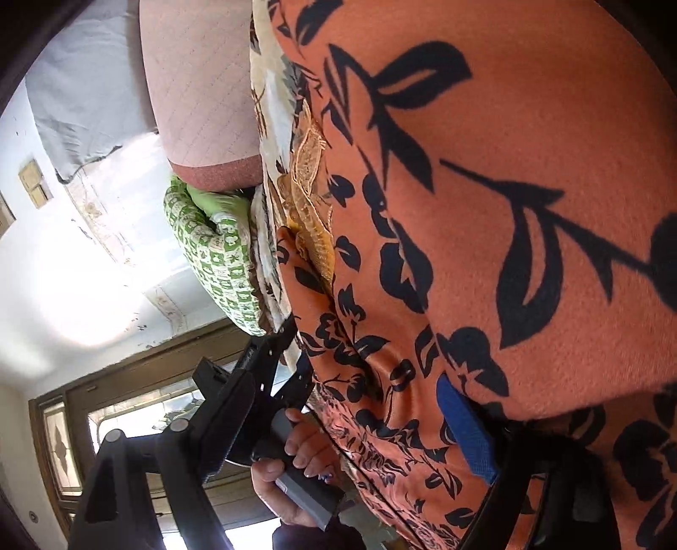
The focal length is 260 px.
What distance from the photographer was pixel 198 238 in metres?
0.494

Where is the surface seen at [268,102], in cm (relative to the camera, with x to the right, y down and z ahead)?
(-8.6, -22.5, 22.8)

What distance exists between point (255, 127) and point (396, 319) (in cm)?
41.9

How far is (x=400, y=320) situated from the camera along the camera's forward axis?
0.427 feet

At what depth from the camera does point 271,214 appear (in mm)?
422

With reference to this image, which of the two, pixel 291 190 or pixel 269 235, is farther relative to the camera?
pixel 269 235

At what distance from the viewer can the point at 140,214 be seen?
64.4 cm

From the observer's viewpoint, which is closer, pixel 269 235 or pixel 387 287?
pixel 387 287

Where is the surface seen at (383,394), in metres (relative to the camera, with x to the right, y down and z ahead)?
(0.027, 0.064, 0.162)

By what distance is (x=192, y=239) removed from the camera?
0.501 metres

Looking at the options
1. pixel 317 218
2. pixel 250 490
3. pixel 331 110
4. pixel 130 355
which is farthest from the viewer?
pixel 130 355

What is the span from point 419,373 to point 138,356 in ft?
4.960

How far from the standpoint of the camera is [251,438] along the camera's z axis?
20.7cm

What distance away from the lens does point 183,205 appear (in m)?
0.539

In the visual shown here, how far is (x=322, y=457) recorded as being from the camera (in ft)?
0.676

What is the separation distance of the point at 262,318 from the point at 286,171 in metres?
0.448

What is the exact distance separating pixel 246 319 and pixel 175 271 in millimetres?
528
